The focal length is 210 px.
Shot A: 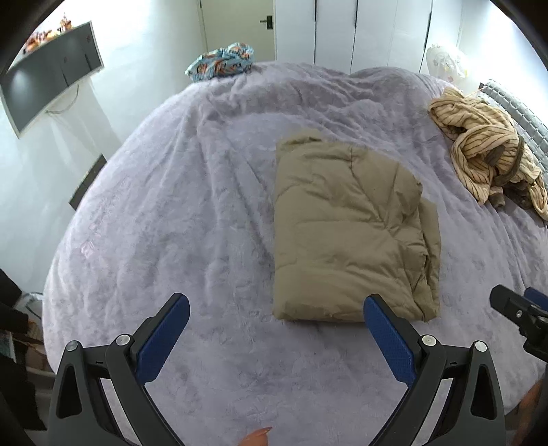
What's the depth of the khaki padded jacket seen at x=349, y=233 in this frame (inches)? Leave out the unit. 10.8
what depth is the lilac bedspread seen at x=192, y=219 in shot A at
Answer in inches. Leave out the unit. 16.0
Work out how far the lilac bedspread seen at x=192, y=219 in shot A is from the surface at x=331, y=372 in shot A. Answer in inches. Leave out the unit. 14.7
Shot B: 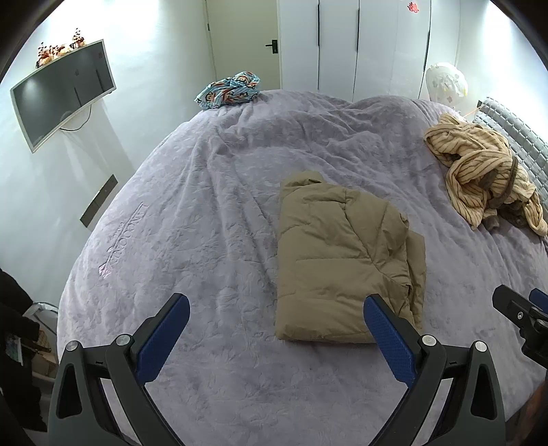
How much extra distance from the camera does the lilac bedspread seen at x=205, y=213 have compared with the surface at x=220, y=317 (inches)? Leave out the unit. 5.8
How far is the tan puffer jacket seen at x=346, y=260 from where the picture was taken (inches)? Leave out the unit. 13.1
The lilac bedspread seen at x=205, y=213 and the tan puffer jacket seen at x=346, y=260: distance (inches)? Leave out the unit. 14.5
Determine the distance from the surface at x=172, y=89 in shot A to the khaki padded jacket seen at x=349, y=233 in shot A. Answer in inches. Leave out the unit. 88.4
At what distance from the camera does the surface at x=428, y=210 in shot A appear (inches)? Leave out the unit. 12.3
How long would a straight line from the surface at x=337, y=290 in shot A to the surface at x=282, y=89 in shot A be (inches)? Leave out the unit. 28.5
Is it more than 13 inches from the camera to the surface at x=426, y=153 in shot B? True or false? true
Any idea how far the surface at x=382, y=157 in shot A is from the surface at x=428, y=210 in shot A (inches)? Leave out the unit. 5.2
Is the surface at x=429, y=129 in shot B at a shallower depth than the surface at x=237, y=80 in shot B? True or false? true
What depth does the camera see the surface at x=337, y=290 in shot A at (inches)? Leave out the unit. 9.8
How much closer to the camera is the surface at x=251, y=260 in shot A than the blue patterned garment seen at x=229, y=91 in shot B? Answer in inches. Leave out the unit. 24.8
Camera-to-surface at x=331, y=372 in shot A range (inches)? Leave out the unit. 10.5
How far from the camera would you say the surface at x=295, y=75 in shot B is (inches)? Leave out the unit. 66.7
